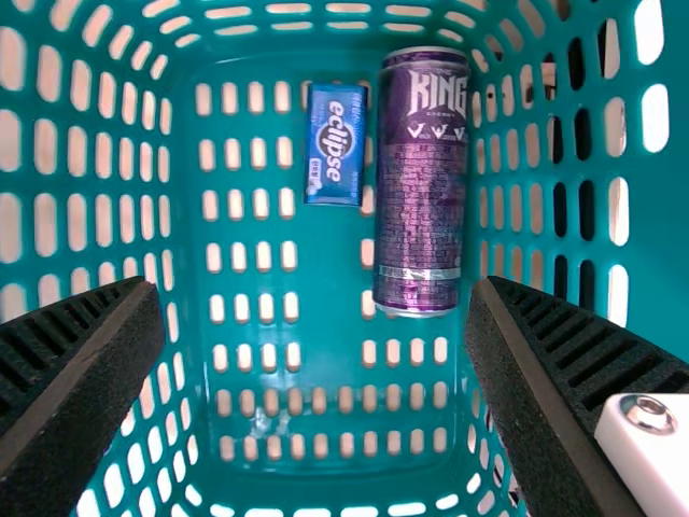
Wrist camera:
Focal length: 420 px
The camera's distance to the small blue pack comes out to 27.3 cm.
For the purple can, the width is 5.4 cm.
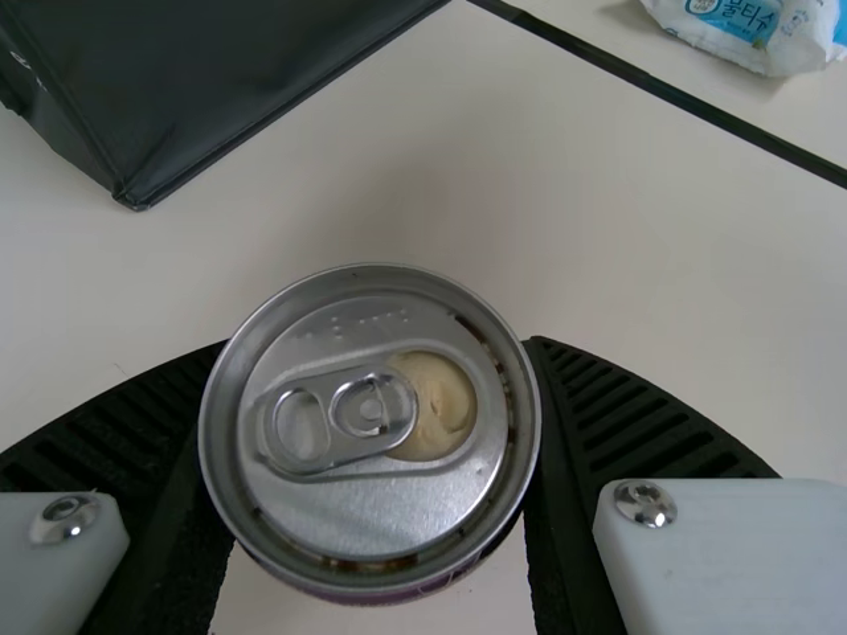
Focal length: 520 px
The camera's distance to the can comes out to 8.4 cm.
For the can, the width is 5.7 cm.
